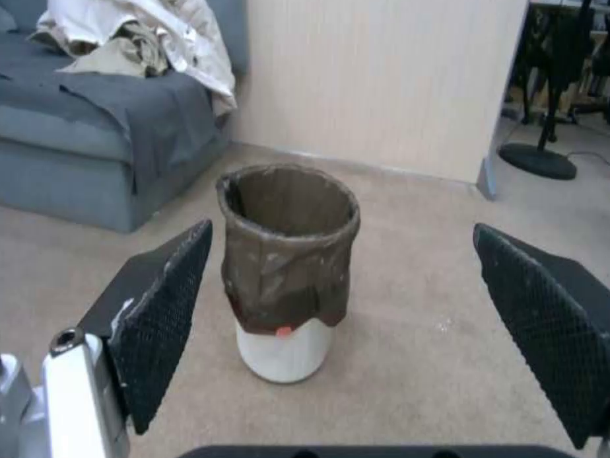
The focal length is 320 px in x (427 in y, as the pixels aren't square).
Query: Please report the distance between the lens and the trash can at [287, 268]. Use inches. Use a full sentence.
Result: The camera sees the trash can at [287, 268] at a depth of 19.0 in.
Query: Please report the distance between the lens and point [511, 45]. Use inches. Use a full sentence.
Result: The camera sees point [511, 45] at a depth of 50.3 in.
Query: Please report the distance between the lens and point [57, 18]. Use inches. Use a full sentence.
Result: The camera sees point [57, 18] at a depth of 43.2 in.
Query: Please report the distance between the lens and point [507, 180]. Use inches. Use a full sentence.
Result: The camera sees point [507, 180] at a depth of 61.2 in.
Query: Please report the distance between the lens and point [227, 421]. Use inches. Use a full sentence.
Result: The camera sees point [227, 421] at a depth of 20.4 in.
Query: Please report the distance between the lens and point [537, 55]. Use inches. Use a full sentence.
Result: The camera sees point [537, 55] at a depth of 82.7 in.
